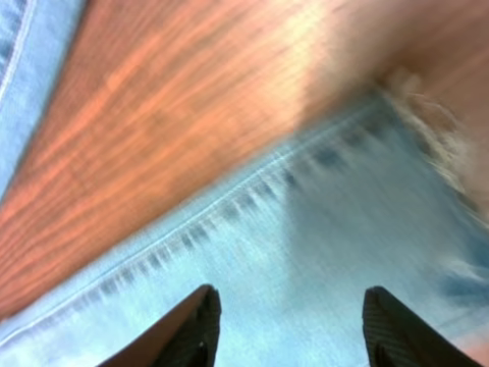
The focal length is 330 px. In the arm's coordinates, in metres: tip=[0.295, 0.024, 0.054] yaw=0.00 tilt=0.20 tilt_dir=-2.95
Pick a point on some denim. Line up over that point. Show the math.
Denim: pixel (20, 30)
Spot straight below the gripper: (319, 193)
Offset right in the picture ~ -0.142 m
Offset up in the picture ~ 0.067 m
Picture right, in the arm's axes = (cos(yaw), sin(yaw)) = (cos(0.00), sin(0.00)) = (1.000, 0.000)
Picture up, in the arm's axes = (-sin(yaw), cos(yaw)) = (0.000, 1.000)
Move = offset right * picture right + offset up * picture up = -0.142 * (1.000, 0.000) + 0.067 * (0.000, 1.000) = (-0.142, 0.067) m
Goal = tip + move = (0.295, 0.024) + (-0.142, 0.067) = (0.153, 0.091) m
Distance to move = sqrt((-0.142)**2 + 0.067**2) = 0.157 m
Lined up before moving (within 0.02 m)? 0.157 >= 0.02, so no
